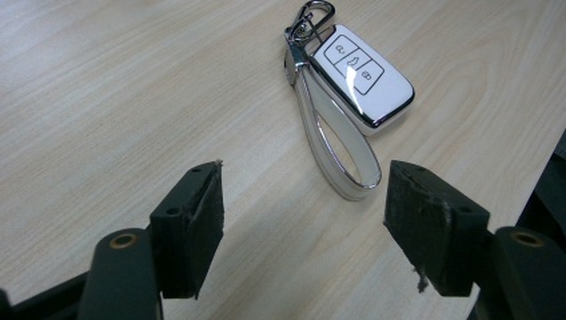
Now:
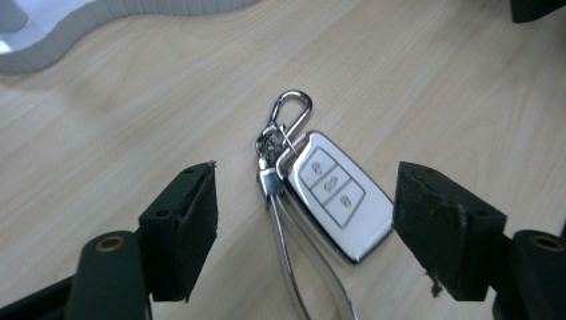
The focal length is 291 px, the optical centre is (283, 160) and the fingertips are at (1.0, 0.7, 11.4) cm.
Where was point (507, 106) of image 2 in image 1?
[517, 28]
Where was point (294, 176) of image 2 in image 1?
[319, 54]
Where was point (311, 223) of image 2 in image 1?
[333, 90]
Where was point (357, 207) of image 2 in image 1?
[377, 80]
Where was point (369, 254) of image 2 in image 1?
[387, 119]
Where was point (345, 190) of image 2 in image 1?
[366, 67]
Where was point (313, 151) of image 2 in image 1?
[336, 37]
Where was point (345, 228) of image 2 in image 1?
[365, 95]
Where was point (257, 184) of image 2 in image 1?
[284, 69]
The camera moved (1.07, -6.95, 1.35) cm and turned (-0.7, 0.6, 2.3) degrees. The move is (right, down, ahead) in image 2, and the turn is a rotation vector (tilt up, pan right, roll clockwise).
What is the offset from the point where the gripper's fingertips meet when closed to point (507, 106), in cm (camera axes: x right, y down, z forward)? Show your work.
In image 1: (517, 28)
Lens distortion: small
Corrected for the turn = (517, 28) rotated by (0.7, -0.6, -2.3) degrees = (508, 16)
Shift in y = 16 − 106 = -90 px
Pixels from centre = 16 − 160 = -144 px
Depth = (focal length × move down − pixels from centre × move ahead) ÷ shift = (291 × (-6.95) − (-144) × 1.35) ÷ (-90) = (-2022.45 − (-194.4)) ÷ (-90) = -1828.05 ÷ (-90) = 20.3 cm
Right of the camera ≈ 15.9 cm
Down from the camera ≈ -3.8 cm
Offset = (right, down, depth) − fingertips = (15.9, -3.8, 20.3) − (1.0, 0.7, 11.4) = (14.9, -4.5, 8.9) cm
Between the fingers? no
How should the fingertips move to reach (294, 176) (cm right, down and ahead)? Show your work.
In image 1: (319, 54)
Lens distortion: small
Corrected for the turn = (319, 54) rotated by (0.7, -0.6, -2.3) degrees = (312, 49)
Shift in y = 49 − 176 = -127 px
Pixels from centre = 49 − 160 = -111 px
Depth = (focal length × move down − pixels from centre × move ahead) ÷ shift = (291 × (-6.95) − (-111) × 1.35) ÷ (-127) = (-2022.45 − (-149.85)) ÷ (-127) = -1872.6 ÷ (-127) = 14.7 cm
Right of the camera = (x − centre x) × depth ÷ focal length = (294 − 283) × 14.7 ÷ 291 = 0.6 cm
Down from the camera = (y − centre y) × depth ÷ focal length = (176 − 160) × 14.7 ÷ 291 = 0.8 cm
Offset = (right, down, depth) − fingertips = (0.6, 0.8, 14.7) − (1.0, 0.7, 11.4) = (-0.4, 0.1, 3.3) cm
Between the fingers? no
